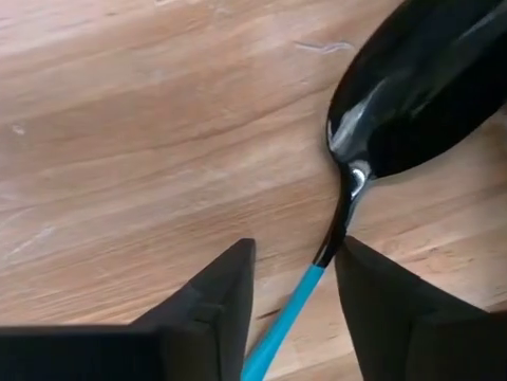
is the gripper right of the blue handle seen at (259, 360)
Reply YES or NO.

YES

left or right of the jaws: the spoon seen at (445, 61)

right

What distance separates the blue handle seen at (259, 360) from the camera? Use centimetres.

12.0 cm

